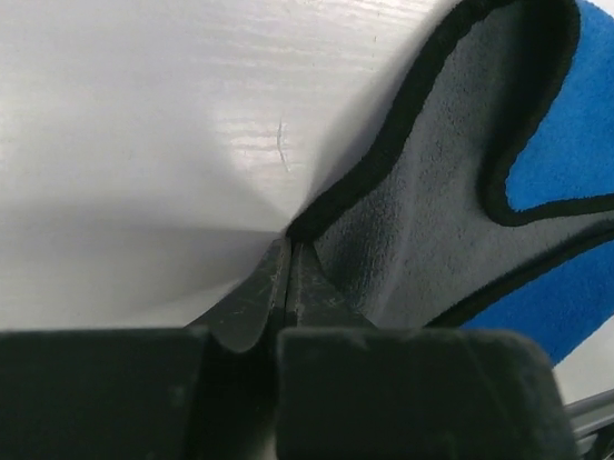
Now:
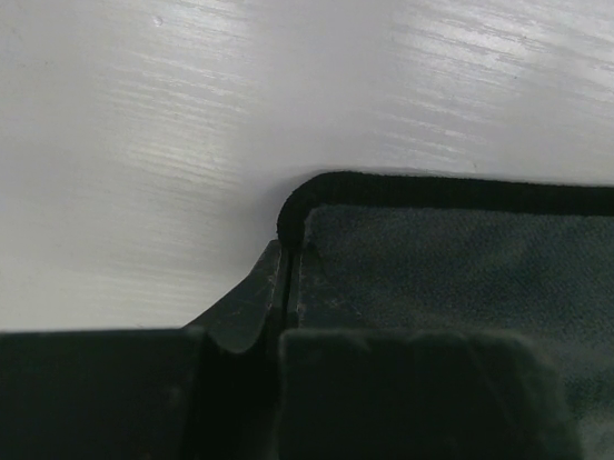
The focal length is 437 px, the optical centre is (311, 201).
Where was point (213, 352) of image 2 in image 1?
on the gripper
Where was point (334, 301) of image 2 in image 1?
on the gripper
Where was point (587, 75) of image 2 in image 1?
out of view
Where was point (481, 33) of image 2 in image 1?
out of view
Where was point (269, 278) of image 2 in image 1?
on the gripper
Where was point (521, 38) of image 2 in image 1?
out of view
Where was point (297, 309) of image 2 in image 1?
on the gripper
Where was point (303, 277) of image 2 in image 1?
on the gripper
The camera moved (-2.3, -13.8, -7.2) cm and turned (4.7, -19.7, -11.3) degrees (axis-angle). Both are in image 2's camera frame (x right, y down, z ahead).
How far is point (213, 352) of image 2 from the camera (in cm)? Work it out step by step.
Match in image 1: it moves with the camera, so can't triangulate
Estimated depth ≈ 4.1 cm
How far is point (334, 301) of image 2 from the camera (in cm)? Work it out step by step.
Match in image 1: it moves with the camera, so can't triangulate
Estimated depth ≈ 9.0 cm
